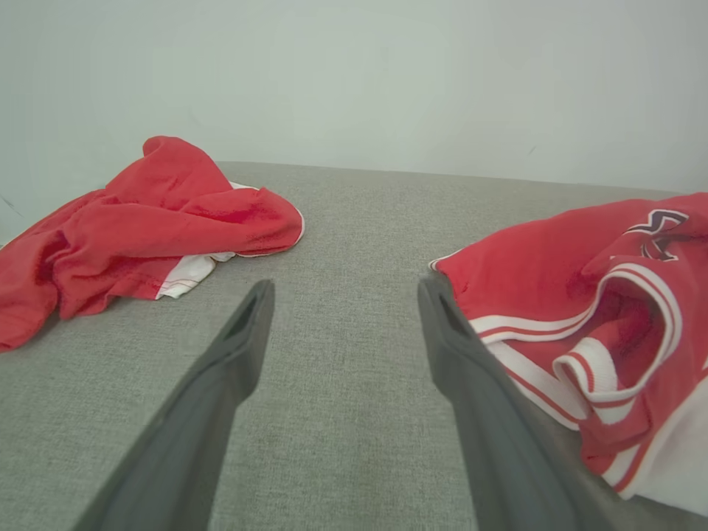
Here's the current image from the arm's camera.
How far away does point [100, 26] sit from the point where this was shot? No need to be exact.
The distance between the lens and point [100, 26] is 22 in.

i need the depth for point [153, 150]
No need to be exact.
The depth of point [153, 150] is 14 in.

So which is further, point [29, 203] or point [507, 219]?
Of point [29, 203] and point [507, 219], the more remote from the camera is point [29, 203].

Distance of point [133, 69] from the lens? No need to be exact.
Looking through the camera, point [133, 69] is about 23 in away.

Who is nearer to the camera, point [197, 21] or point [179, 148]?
Depth-wise, of point [197, 21] and point [179, 148], the nearer is point [179, 148].

